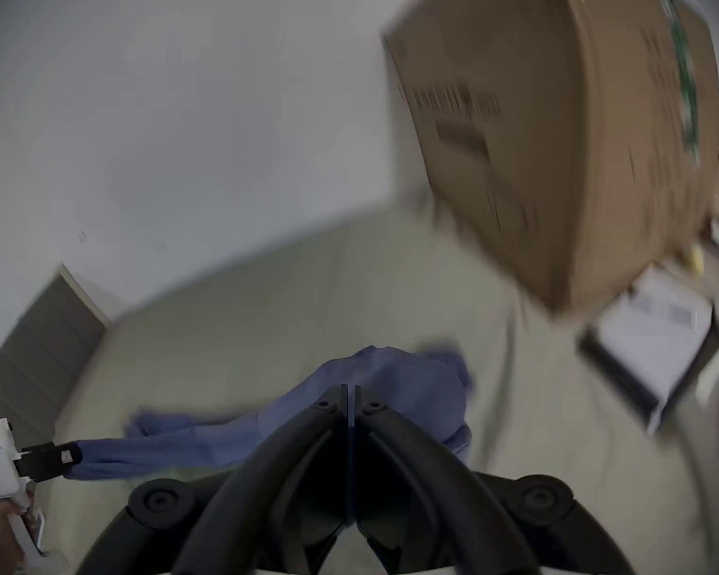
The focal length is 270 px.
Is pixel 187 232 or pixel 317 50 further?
pixel 187 232

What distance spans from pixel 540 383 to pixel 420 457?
0.292 metres

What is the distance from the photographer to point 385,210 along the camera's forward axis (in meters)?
0.736

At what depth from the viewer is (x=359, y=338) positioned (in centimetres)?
41.5

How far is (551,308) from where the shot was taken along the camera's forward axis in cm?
32.4

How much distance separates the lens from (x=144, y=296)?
88.9cm

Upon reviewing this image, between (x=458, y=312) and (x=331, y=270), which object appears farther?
(x=331, y=270)

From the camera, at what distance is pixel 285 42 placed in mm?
487

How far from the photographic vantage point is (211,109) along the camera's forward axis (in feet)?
1.838

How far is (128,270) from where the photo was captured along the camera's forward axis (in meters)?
0.806

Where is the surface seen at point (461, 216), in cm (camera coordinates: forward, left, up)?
(58.9, -23.9, 16.2)

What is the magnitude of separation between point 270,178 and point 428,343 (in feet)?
2.077

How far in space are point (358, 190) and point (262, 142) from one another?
316 mm

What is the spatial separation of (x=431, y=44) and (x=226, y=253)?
82.7 cm

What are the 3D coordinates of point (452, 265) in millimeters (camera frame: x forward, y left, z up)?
(477, -170, 40)

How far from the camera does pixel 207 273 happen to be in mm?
834

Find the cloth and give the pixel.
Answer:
(387, 379)

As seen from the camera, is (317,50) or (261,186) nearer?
(317,50)
